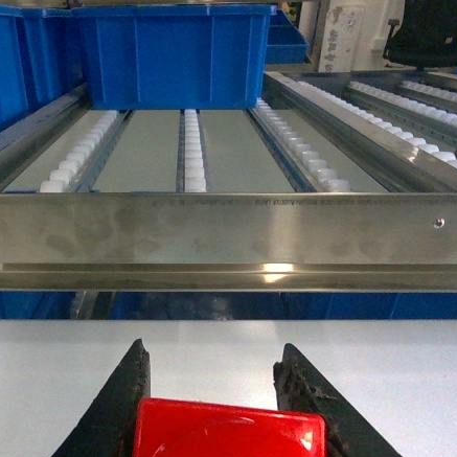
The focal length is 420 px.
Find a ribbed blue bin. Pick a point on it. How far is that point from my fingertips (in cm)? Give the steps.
Where the fingertips would meet: pixel (211, 353), depth ≈ 10.1 cm
Ribbed blue bin: pixel (153, 49), depth ≈ 74.6 cm
Forward = object depth − fingertip depth = 74.6 − 10.1 = 64.5 cm
Right of the fingertips ≈ -4.7 cm
Down from the fingertips ≈ -39.8 cm
Distance = √(forward² + right² + down²) = √(64.5² + (-4.7)² + (-39.8)²) = 75.9 cm
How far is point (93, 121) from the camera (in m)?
0.744
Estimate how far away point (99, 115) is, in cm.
78.5
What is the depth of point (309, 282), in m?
0.378
